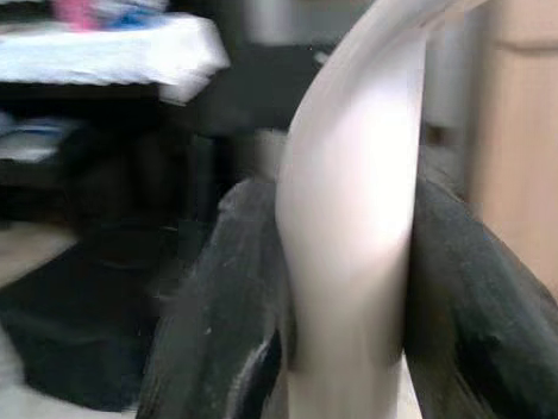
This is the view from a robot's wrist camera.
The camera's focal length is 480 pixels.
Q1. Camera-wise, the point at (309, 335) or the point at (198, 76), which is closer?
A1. point at (309, 335)

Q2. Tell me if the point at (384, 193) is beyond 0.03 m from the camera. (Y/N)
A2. Y

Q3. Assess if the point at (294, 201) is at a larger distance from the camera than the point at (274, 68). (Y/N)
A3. N

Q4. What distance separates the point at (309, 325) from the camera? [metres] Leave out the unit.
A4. 0.075

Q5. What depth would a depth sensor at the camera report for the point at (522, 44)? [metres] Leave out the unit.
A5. 0.960

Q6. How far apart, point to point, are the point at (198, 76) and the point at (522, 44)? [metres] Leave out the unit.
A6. 0.695

